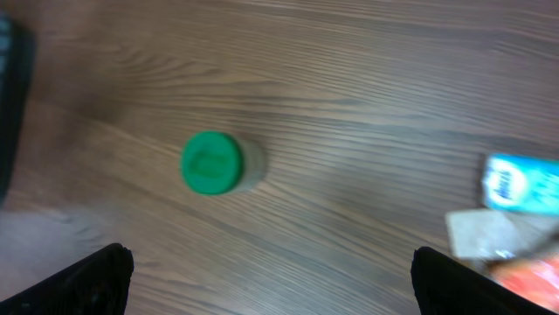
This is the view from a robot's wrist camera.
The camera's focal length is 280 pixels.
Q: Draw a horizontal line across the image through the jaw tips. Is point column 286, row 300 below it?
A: Yep.
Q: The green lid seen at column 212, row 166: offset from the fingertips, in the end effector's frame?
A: 6.5 centimeters left, then 5.5 centimeters down, then 18.0 centimeters forward.
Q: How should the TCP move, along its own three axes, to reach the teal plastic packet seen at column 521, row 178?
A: 21.6 centimeters right, then 5.0 centimeters down, then 14.9 centimeters forward.
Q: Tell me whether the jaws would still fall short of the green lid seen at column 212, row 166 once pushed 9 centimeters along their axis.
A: Yep.
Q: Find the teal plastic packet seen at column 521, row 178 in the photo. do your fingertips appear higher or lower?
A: Lower.
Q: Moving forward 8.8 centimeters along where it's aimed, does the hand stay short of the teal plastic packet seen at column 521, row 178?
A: Yep.
